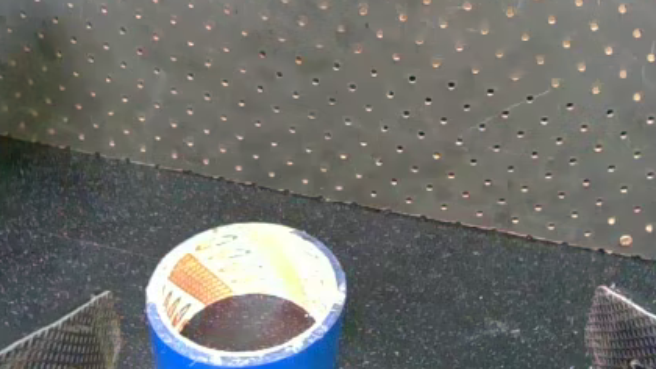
Prompt: Tell me the along-axis distance from the gripper's tips to the tape at (246,321). Tell me briefly.
Response: Still 123 mm.

Prompt: What vertical jog, in the end effector's frame, puts the fingertips in line with the tape at (246,321)? Tell me briefly.
Response: Target offset 144 mm down.

Prompt: Exercise: find the lateral displacement from the fingertips to the tape at (246,321). Tell me briefly.
Response: From here, 62 mm left.

